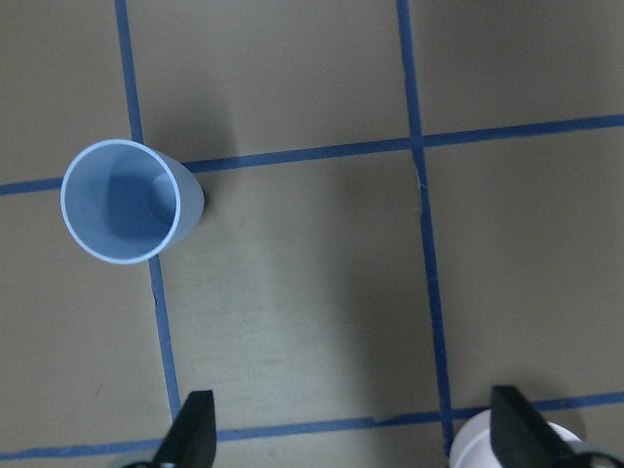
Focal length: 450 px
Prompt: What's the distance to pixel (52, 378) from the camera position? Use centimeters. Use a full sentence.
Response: Pixel (52, 378) sits 41 cm from the camera.

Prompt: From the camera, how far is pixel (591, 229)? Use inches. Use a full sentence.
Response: The distance between the lens and pixel (591, 229) is 15 in.

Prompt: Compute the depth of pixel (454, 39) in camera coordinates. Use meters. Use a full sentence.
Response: Looking through the camera, pixel (454, 39) is about 0.38 m away.

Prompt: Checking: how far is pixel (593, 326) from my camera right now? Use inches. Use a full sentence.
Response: From the lens, pixel (593, 326) is about 15 in away.

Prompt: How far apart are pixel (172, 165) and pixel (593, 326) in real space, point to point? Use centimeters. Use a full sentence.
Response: In the real scene, pixel (172, 165) and pixel (593, 326) are separated by 37 cm, point to point.

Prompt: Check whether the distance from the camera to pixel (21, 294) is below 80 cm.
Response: Yes.

